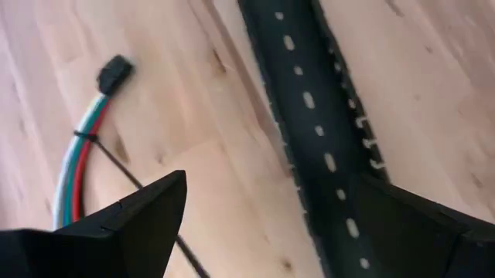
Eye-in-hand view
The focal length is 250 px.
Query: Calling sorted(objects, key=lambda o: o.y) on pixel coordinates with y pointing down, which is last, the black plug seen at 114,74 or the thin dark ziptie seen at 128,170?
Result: the thin dark ziptie
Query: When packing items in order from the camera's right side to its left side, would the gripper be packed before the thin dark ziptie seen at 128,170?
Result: yes
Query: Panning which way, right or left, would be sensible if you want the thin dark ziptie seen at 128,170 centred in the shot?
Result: left
